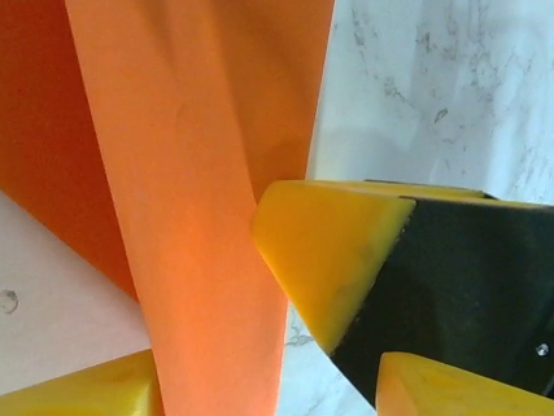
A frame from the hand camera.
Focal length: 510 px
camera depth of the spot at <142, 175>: 0.108 m.
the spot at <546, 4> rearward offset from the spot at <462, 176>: 0.051 m.
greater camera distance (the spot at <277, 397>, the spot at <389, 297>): The spot at <277, 397>.
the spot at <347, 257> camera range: 0.098 m.
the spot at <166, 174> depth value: 0.114 m.
